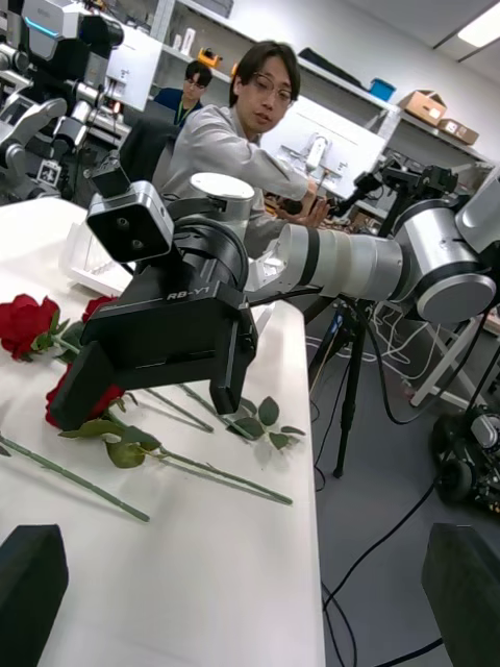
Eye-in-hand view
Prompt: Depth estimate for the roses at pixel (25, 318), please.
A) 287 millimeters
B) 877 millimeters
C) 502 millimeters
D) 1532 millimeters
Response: C

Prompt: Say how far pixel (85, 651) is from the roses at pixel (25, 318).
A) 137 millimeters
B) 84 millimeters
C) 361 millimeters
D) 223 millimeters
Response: C

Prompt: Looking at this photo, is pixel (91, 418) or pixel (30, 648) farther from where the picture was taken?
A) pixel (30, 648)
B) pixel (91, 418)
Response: B

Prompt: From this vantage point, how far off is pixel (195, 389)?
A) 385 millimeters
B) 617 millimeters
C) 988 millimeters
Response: B

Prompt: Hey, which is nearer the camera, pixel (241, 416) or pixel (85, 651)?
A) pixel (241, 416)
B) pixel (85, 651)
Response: B

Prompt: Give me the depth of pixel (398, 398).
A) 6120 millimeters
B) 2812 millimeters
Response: B

